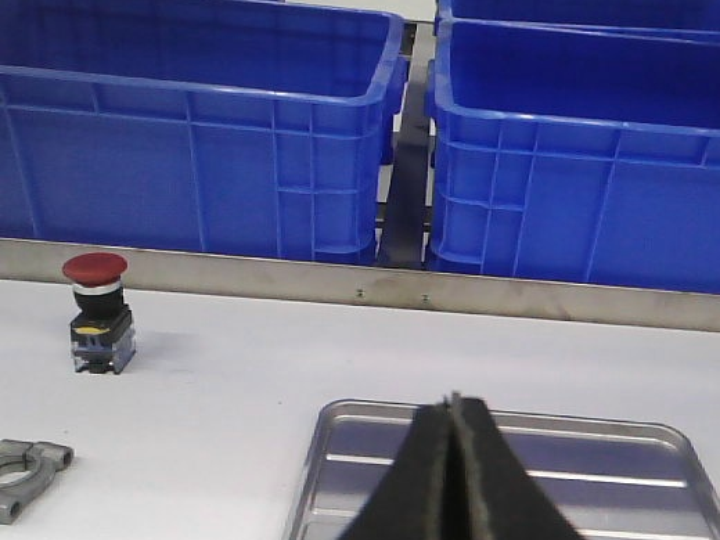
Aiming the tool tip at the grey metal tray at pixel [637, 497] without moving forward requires 11.0 cm right and 19.3 cm down.
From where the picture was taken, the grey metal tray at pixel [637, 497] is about 39.7 cm away.
